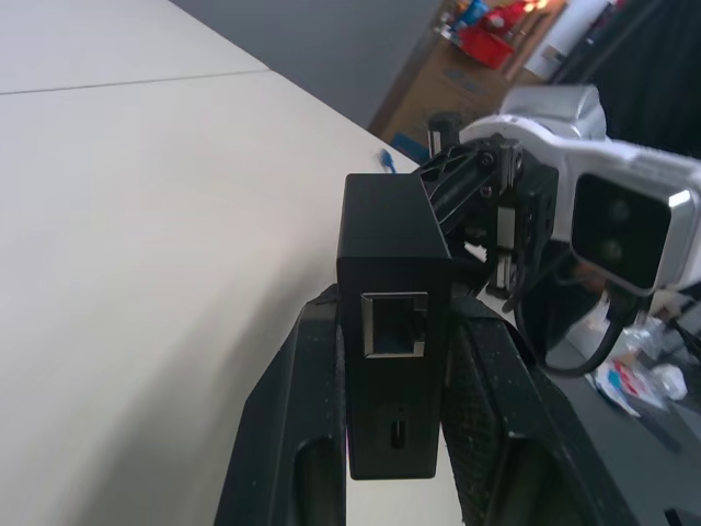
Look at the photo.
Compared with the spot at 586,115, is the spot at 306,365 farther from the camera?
no
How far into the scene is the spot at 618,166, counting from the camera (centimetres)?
15.7 cm
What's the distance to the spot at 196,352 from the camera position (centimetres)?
18.5 cm
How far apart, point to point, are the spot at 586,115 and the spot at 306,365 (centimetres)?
18.4 cm
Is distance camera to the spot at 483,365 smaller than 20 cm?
yes
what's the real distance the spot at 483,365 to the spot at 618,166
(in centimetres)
13.0 cm
